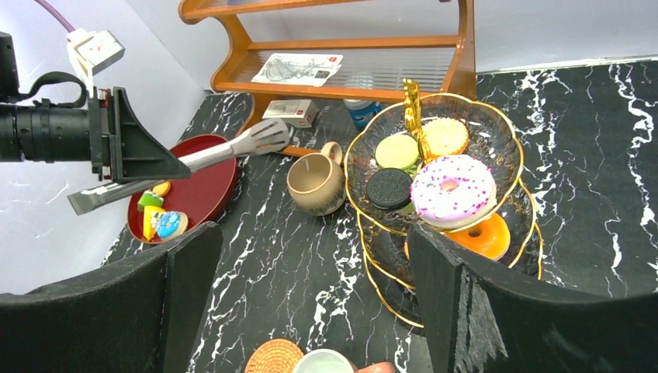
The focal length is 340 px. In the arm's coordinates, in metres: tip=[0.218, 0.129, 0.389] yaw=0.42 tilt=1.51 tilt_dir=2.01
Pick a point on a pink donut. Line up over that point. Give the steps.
Pink donut: at (451, 190)
Going straight down, the gripper lands at: (430, 364)
Offset right in the picture ≈ 0.068 m
Offset up in the picture ≈ 0.083 m
Picture right, in the arm's axes = (cos(yaw), sin(yaw)) = (cos(0.42), sin(0.42)) = (0.913, 0.408)
Picture up, in the arm's axes = (-sin(yaw), cos(yaw)) = (-0.408, 0.913)
Move = offset right × picture right + offset up × picture up = 0.068 × (0.913, 0.408) + 0.083 × (-0.408, 0.913) = (0.028, 0.104) m
Target = tip + move = (0.218, 0.129) + (0.028, 0.104) = (0.246, 0.233) m
Distance to move = √(0.028² + 0.104²) = 0.108 m
Lined up to begin with (within 0.02 m)? 0.108 ≥ 0.02, so no
